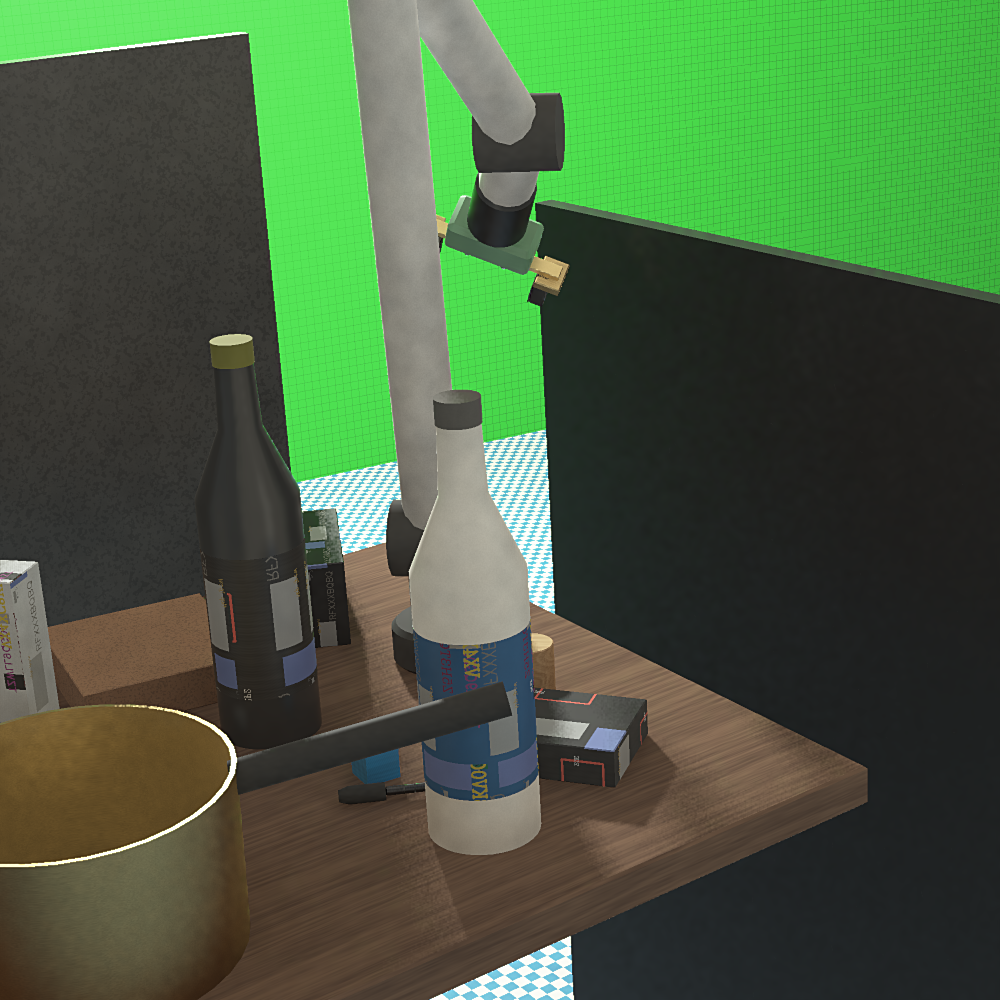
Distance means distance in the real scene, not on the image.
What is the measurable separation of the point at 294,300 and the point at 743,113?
127.4 cm

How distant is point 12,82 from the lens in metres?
1.714

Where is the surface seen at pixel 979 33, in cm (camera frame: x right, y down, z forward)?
(127.7, -124.2, 510.8)

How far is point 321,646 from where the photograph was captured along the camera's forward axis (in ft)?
5.170

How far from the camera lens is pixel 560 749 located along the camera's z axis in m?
1.330

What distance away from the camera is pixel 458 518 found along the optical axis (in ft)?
3.906

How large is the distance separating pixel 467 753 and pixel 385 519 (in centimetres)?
306.6

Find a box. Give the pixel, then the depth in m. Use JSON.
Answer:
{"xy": [137, 657], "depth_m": 1.497}

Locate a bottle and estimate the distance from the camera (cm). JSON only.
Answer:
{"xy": [474, 647], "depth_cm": 120.1}

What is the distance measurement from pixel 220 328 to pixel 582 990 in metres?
0.819

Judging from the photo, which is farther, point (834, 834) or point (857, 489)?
point (834, 834)

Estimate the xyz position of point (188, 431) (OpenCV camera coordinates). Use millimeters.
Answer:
(-309, -68, 1905)

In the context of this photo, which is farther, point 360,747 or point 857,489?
point 857,489

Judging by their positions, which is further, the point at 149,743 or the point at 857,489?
the point at 857,489

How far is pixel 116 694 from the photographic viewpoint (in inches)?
57.02

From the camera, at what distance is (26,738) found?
1.221 metres

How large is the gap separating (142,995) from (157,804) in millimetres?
177

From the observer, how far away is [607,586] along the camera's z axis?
1867 mm

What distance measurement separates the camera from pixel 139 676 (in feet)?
4.801
